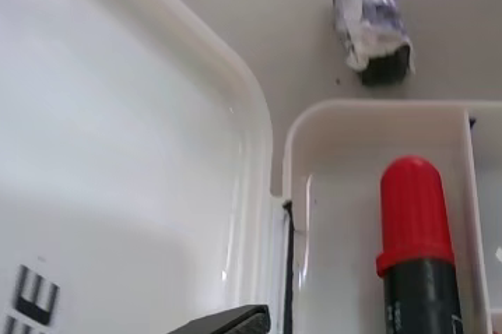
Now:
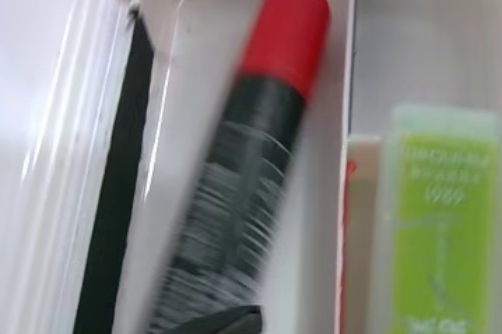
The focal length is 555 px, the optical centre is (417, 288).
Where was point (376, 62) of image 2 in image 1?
[499, 231]
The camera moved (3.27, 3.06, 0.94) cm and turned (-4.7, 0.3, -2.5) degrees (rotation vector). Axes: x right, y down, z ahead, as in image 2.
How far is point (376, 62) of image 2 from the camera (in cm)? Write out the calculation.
Match in image 1: (499, 231)
Lens distortion: small
Corrected for the turn = (499, 231) rotated by (4.7, -0.3, 2.5) degrees = (500, 188)
Disparity in y = 188 - 62 = 126 px
Pixels from centre = 188 - 288 = -100 px
Depth = (focal length * move down - pixels from centre * move ahead) / disparity = (555 * 3.06 - (-100) * 0.94) / 126 = (1698.3 - (-94)) / 126 = 1792.3 / 126 = 14.2 cm
